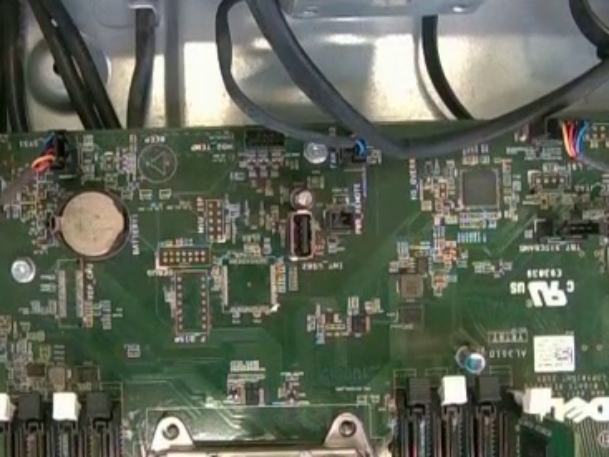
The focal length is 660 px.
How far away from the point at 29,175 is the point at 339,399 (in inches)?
4.61

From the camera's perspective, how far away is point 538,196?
21.7 cm

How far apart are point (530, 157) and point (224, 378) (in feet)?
0.392

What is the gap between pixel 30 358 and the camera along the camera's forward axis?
20.2 centimetres

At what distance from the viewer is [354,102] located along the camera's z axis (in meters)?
0.226

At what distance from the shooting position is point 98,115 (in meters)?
0.217

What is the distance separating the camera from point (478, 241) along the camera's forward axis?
215mm

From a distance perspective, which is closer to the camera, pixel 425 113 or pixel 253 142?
pixel 253 142

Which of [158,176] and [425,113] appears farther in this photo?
[425,113]

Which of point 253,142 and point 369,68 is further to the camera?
point 369,68

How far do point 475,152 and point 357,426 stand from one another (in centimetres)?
9.4

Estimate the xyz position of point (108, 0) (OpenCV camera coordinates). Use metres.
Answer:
(-0.068, -0.079, 0.225)

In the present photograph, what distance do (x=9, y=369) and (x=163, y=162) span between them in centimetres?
8.3

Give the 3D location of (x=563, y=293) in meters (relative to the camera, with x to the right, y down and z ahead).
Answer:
(0.082, 0.021, 0.216)

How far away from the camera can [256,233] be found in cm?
20.9

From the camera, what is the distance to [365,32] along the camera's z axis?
0.745 feet

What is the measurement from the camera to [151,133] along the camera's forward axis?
20.8 centimetres

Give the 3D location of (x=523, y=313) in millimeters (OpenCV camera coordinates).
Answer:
(69, 27, 215)

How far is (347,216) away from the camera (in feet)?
0.674

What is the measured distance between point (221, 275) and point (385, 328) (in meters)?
0.055

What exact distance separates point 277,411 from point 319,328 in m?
0.029
